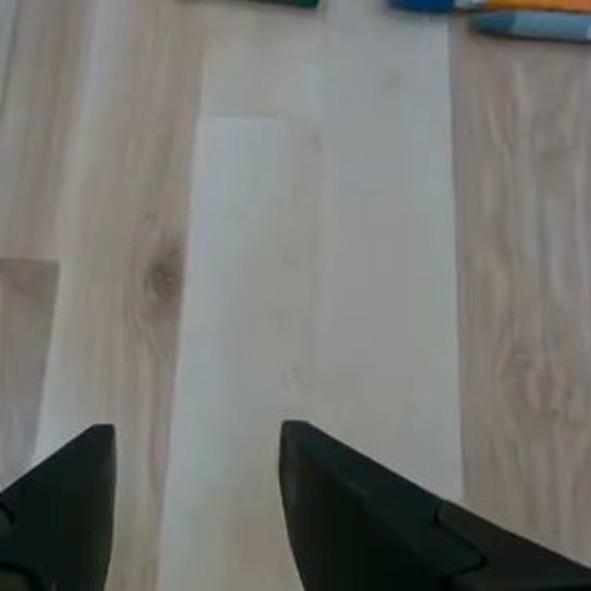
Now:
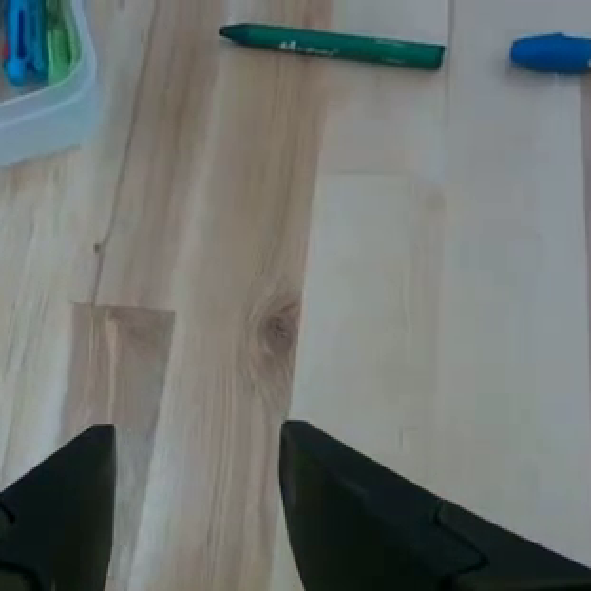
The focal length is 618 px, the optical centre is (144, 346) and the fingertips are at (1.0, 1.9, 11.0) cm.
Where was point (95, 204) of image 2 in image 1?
out of view
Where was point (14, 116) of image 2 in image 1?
out of view
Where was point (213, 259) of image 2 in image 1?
[97, 206]
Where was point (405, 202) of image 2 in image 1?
[288, 144]
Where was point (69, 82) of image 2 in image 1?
out of view
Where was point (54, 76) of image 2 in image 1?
out of view
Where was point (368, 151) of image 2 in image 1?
[249, 91]
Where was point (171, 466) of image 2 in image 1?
[61, 421]
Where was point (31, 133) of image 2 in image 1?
out of view
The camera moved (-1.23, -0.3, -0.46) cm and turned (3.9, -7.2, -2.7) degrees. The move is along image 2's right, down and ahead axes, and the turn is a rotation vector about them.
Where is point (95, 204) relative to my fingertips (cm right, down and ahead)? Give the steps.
In image 1: out of view, so can't triangulate
Depth ≈ 24.8 cm
Right of the camera = (x − centre x) × depth ÷ focal length = (95 − 144) × 24.8 ÷ 618 = -2.0 cm
Down from the camera = (y − centre y) × depth ÷ focal length = (204 − 346) × 24.8 ÷ 618 = -5.7 cm
From the fingertips = (right, down, depth) − fingertips = (-2.0, -5.7, 24.8) − (1.0, 1.9, 11.0) = (-3.0, -7.6, 13.8) cm
Between the fingers? no
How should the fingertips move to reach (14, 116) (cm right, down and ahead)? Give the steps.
In image 1: out of view, so can't triangulate
Depth ≈ 22.8 cm
Right of the camera = (x − centre x) × depth ÷ focal length = (14 − 144) × 22.8 ÷ 618 = -4.8 cm
Down from the camera = (y − centre y) × depth ÷ focal length = (116 − 346) × 22.8 ÷ 618 = -8.5 cm
From the fingertips = (right, down, depth) − fingertips = (-4.8, -8.5, 22.8) − (1.0, 1.9, 11.0) = (-5.8, -10.4, 11.8) cm
Between the fingers? no
